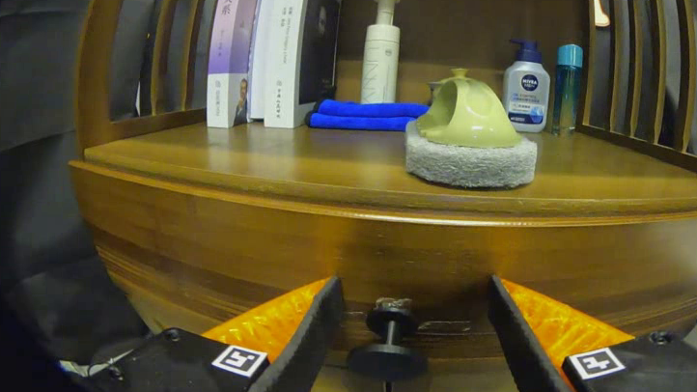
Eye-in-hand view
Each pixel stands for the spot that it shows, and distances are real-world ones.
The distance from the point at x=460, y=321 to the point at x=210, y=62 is 331 millimeters.
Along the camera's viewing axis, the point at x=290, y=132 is 282 millimeters out.
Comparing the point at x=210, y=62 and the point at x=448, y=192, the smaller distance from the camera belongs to the point at x=448, y=192.
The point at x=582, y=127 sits 354 millimeters from the camera.
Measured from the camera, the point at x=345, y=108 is 308 millimeters away.
